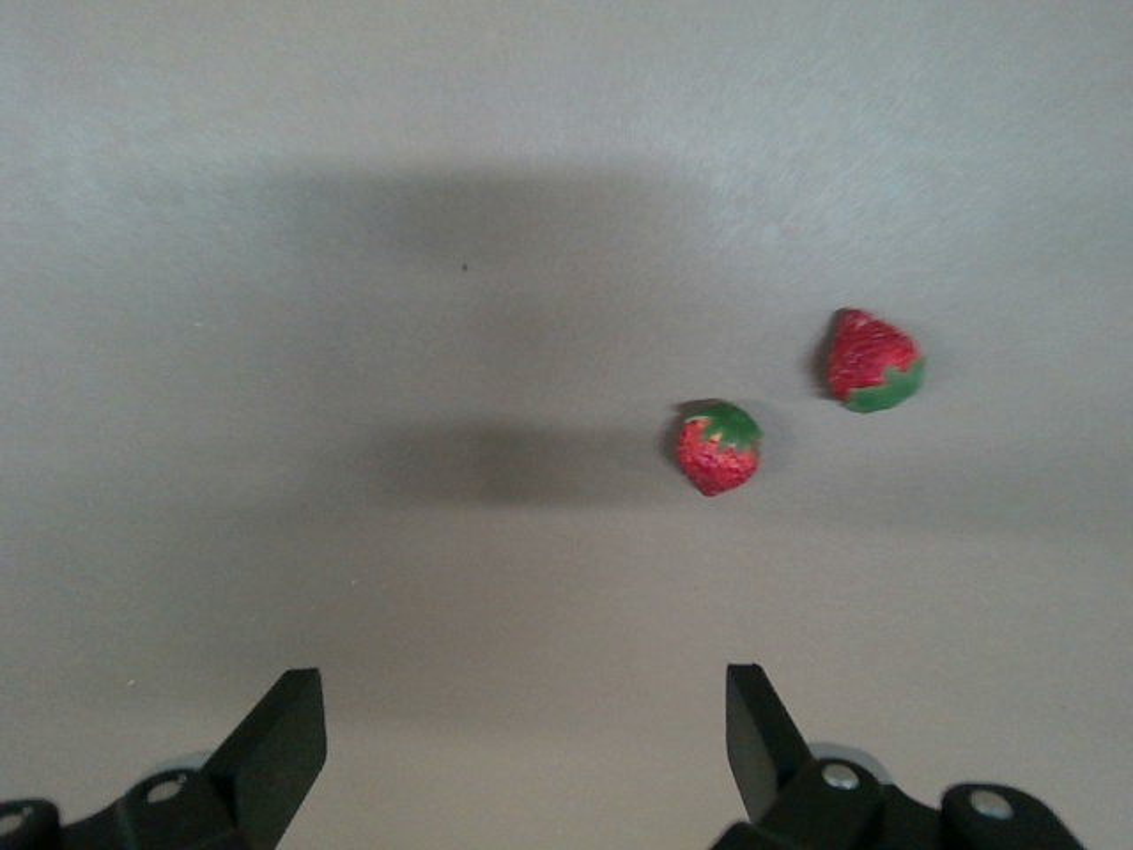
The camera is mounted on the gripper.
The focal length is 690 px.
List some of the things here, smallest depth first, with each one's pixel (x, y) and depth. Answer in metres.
red strawberry: [871, 365], 0.237 m
red strawberry: [716, 445], 0.256 m

